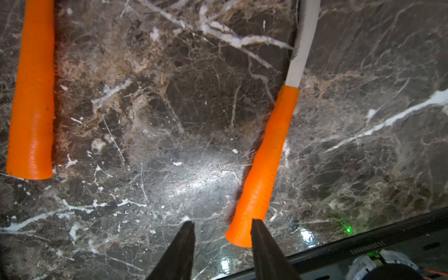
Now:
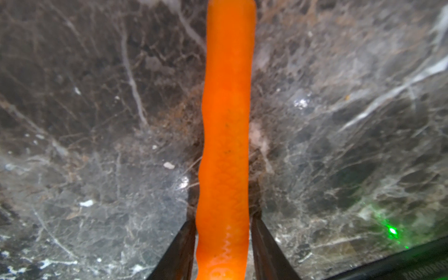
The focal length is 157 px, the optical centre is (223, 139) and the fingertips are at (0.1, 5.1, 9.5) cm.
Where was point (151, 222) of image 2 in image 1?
[210, 184]
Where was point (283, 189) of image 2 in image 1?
[291, 179]
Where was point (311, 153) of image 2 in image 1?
[309, 161]
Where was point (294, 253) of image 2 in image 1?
[289, 225]
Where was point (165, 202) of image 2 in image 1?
[224, 173]
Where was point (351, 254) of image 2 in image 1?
[322, 233]
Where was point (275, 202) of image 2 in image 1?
[285, 186]
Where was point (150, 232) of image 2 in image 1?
[206, 192]
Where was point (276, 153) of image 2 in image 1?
[292, 157]
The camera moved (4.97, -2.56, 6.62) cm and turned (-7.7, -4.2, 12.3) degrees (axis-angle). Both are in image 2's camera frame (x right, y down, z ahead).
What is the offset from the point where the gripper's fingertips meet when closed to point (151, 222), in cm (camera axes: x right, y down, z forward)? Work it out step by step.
Match in image 1: (210, 184)
Lens distortion: small
Without the rotation = (210, 184) rotated by (7.7, 4.2, -12.3) degrees = (229, 162)
Shift in x = 229 - 151 = 78 px
Pixels from centre = 229 - 223 = 6 px
Depth = (focal length * move right - pixels from centre * move ahead) / shift = (157 * 4.97 - 6 * 6.62) / 78 = (780.29 - 39.72) / 78 = 740.57 / 78 = 9.5 cm
Right of the camera: about -4.4 cm
Down from the camera: about 4.7 cm
Offset = (right, down, depth) - fingertips = (-4.4, 4.7, 9.5) - (0.1, 5.1, 9.5) = (-4.5, -0.4, 0.0) cm
If I closed now, would that point be between the fingertips? maybe
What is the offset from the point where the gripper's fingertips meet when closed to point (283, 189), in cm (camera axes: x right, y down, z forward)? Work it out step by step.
Match in image 1: (291, 179)
Lens distortion: small
Without the rotation = (291, 179) rotated by (7.7, 4.2, -12.3) degrees = (309, 142)
Shift in y = 142 - 189 = -47 px
Pixels from centre = 142 - 139 = 3 px
Depth = (focal length * move down - pixels from centre * move ahead) / shift = (157 * (-2.56) - 3 * 6.62) / (-47) = (-401.92 - 19.86) / (-47) = -421.78 / (-47) = 9.0 cm
Right of the camera: about 3.5 cm
Down from the camera: about 2.7 cm
Offset = (right, down, depth) - fingertips = (3.5, 2.7, 9.0) - (0.1, 5.1, 9.5) = (3.4, -2.4, -0.5) cm
If I closed now, would that point be between the fingertips? no
